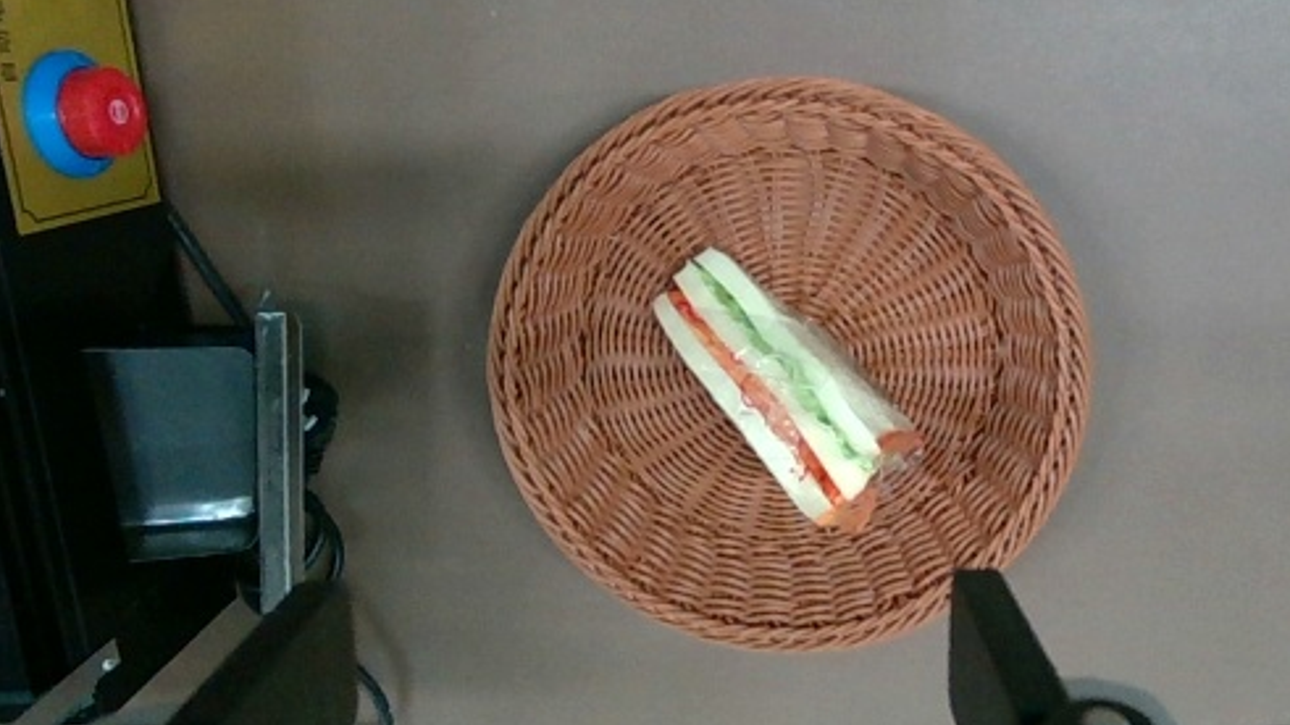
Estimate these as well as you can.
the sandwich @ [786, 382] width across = 58 mm
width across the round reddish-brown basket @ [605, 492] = 291 mm
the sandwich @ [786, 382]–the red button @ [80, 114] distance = 338 mm
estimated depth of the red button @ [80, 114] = 452 mm
